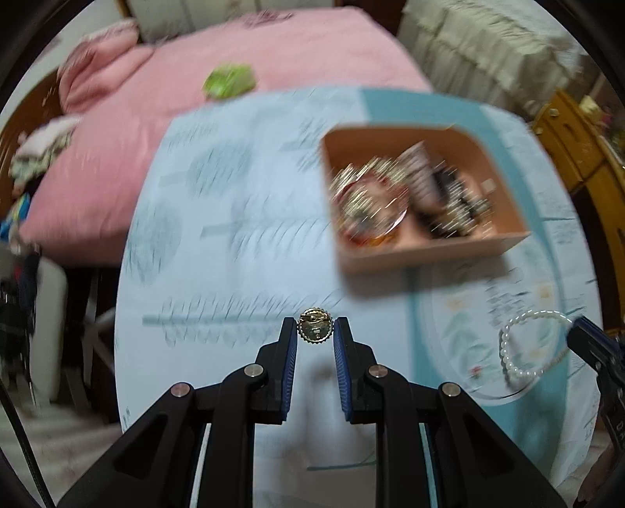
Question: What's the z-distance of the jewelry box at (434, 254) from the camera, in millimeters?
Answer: about 166 mm

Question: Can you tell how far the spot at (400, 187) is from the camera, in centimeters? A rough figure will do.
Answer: about 20 cm

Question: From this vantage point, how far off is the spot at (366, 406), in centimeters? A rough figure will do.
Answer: about 7 cm

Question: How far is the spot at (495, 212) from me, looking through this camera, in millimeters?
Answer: about 184 mm

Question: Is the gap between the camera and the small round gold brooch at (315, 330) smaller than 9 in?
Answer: yes

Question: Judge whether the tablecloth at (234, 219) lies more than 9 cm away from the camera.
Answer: yes

